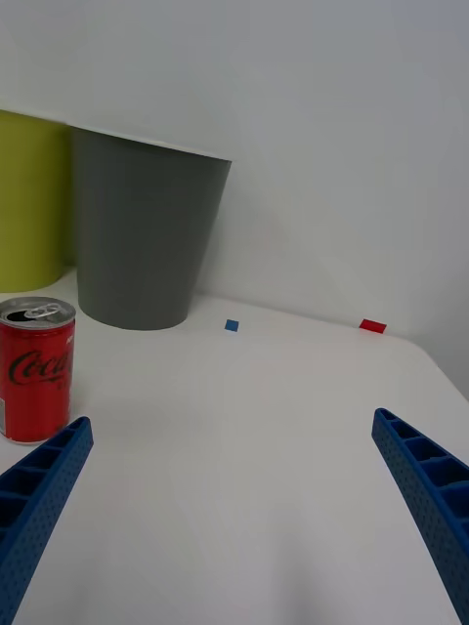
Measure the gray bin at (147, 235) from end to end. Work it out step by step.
Real span ≈ 22.7 cm
Opposite edges: (113, 326), (152, 144)
Span in pixels = √((152 - 113)² + (326 - 144)²) = 186 px
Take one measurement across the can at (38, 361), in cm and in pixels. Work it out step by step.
Real span ≈ 11.1 cm
Opposite edges: (38, 297), (38, 442)
Span in pixels = 442 - 297 = 145 px
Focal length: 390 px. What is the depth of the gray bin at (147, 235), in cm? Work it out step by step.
Distance from the camera = focal length × real span / span in pixels = 390 × 22.7 / 186 = 47.6 cm
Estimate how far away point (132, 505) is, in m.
0.263
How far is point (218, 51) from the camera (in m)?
0.535
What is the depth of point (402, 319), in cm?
67.8
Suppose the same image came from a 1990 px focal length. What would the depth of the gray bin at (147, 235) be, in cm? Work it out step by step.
Distance from the camera = focal length × real span / span in pixels = 1990 × 22.7 / 186 = 242.9 cm
